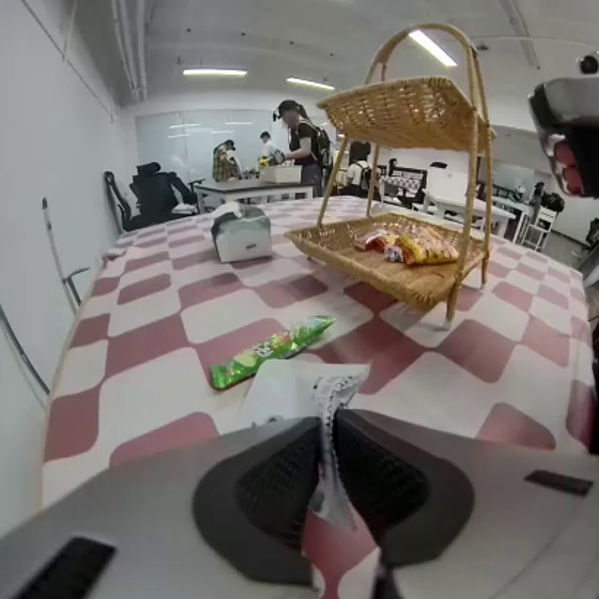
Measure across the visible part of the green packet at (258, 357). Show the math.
Real span ~ 11.0 cm
Endpoints: (211, 382), (333, 319)
Apparent span = sqrt((333 - 211)**2 + (382 - 319)**2) = 137 px
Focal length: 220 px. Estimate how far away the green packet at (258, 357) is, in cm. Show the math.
Depth = focal length * real span / apparent span = 220 * 11.0 / 137 = 17.7 cm
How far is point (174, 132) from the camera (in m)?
3.332
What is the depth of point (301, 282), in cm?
29.1
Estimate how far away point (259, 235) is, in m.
0.332
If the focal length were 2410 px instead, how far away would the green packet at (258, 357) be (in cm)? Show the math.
Depth = focal length * real span / apparent span = 2410 * 11.0 / 137 = 193.5 cm
